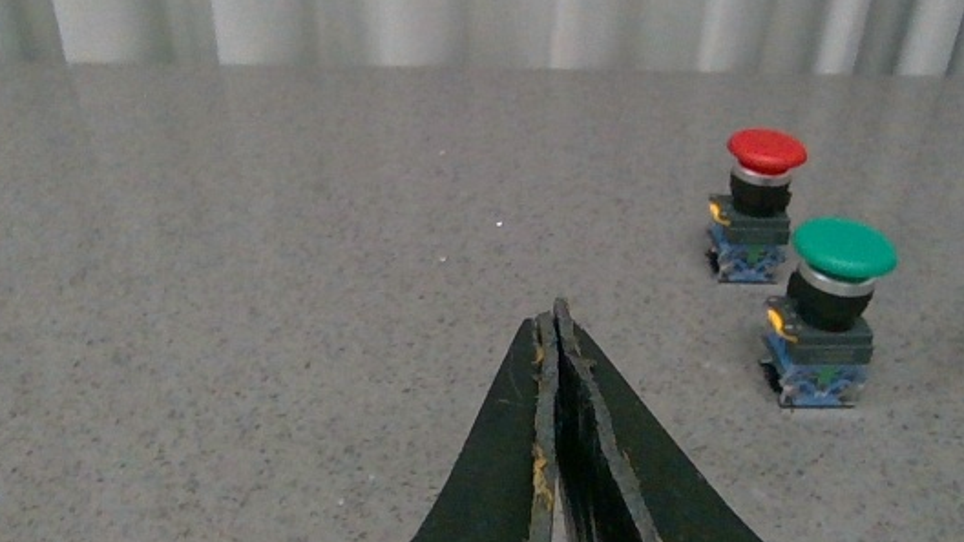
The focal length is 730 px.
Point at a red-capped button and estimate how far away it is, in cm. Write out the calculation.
Position in the image: (765, 150)
Opposite edges: (731, 151), (806, 151)
Span in the image = 806 - 731 = 75 px
True span ≈ 3.6 cm
Depth = focal length · true span / span in the image = 730 · 3.6 / 75 = 35.0 cm
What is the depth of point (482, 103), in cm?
60.3
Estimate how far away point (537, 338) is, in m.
0.091
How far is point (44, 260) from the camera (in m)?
0.398
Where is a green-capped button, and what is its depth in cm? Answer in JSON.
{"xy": [842, 249], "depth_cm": 27.6}
